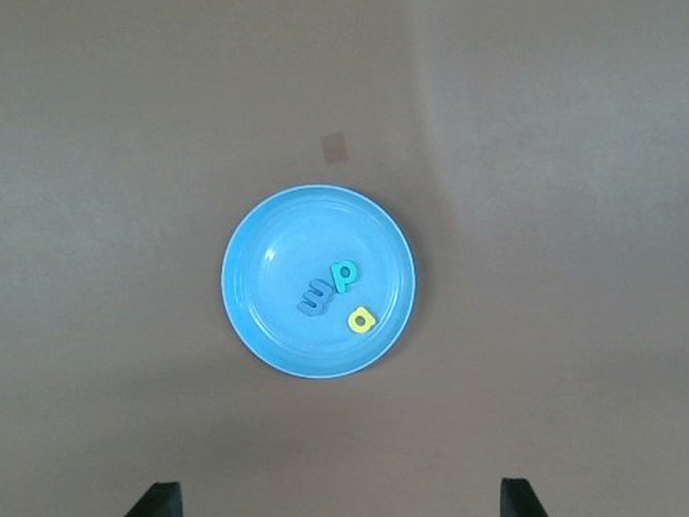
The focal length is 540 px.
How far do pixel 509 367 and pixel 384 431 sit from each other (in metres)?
0.151

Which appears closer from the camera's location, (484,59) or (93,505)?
(484,59)

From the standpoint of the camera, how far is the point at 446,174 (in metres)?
0.560

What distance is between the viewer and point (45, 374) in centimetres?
60.4

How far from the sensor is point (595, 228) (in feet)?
1.797

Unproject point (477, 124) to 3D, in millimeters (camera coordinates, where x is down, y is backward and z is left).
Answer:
(-138, -555, -137)

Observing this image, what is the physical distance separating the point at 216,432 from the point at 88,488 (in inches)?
6.36

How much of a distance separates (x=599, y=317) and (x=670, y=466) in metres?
0.183

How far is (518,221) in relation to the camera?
555mm

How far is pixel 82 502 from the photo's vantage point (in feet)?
1.989

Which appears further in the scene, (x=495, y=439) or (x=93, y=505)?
(x=93, y=505)

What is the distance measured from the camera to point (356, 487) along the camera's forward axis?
57.8 cm

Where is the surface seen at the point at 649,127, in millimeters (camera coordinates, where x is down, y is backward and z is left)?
(-135, -540, -314)

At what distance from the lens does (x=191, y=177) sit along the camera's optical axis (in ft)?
1.911

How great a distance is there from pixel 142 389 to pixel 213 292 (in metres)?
0.135

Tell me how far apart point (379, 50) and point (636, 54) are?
0.861 ft

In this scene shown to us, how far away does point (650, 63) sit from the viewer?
538 millimetres

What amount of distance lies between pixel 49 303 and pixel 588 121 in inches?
23.82

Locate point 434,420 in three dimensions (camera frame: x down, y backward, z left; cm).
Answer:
(17.5, -56.8, -9.7)

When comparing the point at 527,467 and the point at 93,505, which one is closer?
the point at 527,467

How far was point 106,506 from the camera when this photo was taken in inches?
23.78
